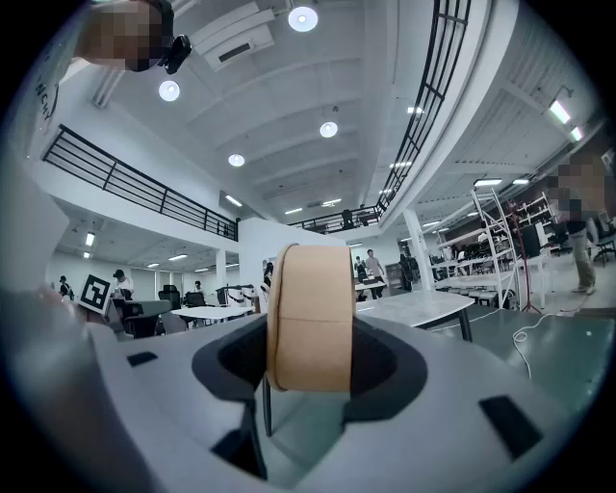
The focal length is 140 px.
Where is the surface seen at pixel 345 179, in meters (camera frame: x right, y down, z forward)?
(1.992, -3.368, 7.168)

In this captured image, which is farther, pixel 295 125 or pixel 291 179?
pixel 291 179

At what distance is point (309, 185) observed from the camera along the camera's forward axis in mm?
7395

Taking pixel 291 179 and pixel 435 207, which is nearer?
pixel 435 207

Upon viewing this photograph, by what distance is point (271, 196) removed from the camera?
7.859m

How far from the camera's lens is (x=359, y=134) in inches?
187.17

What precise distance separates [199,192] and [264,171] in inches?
119.63

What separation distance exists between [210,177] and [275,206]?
462.5 centimetres

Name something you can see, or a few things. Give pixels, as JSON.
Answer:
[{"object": "container", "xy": [310, 318]}]

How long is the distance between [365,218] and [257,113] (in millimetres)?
5569

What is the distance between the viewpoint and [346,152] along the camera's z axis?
559.3 cm

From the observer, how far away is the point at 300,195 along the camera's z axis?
810.6 cm

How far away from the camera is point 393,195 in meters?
4.379

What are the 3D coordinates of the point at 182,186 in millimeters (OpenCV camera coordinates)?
(-3780, -1729, 3425)

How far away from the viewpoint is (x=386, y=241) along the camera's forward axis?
578.5 centimetres

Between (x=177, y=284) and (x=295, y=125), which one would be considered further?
(x=177, y=284)

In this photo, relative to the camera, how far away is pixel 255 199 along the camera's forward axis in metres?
7.057

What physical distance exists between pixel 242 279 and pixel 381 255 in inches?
217.93
